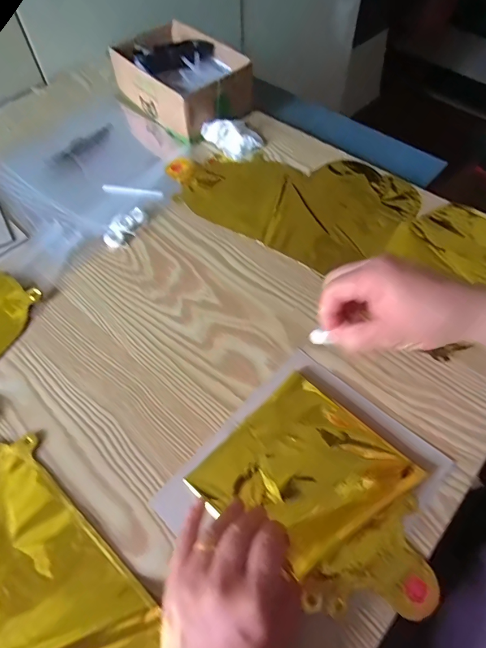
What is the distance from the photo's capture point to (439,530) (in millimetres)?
313

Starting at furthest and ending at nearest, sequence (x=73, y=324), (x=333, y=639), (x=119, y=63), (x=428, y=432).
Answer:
(x=119, y=63) > (x=73, y=324) > (x=428, y=432) > (x=333, y=639)

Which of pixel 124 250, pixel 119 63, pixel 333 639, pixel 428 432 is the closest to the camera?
pixel 333 639

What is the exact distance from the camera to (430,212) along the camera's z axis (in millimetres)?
488

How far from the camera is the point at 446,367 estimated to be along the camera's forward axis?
38.2 cm

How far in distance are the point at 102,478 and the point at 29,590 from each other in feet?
0.287

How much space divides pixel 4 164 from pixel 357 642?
66.4 cm

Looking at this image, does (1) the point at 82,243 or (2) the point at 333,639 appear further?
(1) the point at 82,243

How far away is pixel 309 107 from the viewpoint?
64.6 cm

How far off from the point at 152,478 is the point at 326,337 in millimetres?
187

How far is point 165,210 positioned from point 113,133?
19.3 centimetres

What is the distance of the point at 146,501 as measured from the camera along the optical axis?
333mm

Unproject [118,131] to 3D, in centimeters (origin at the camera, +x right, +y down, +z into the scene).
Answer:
(-18.7, -29.0, 61.3)

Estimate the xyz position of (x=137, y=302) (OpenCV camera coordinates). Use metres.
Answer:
(-0.114, -0.023, 0.439)

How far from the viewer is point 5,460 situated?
1.151 feet

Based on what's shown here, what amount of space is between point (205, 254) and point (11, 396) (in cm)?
24.7

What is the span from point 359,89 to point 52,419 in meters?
1.986

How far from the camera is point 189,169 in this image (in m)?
0.545

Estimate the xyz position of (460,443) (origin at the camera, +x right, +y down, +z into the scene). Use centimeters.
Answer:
(18.6, 10.2, 34.8)

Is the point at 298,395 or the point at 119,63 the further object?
the point at 119,63

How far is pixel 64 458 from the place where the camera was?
0.352 meters

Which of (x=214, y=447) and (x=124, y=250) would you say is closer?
(x=214, y=447)

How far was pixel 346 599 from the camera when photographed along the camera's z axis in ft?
0.955
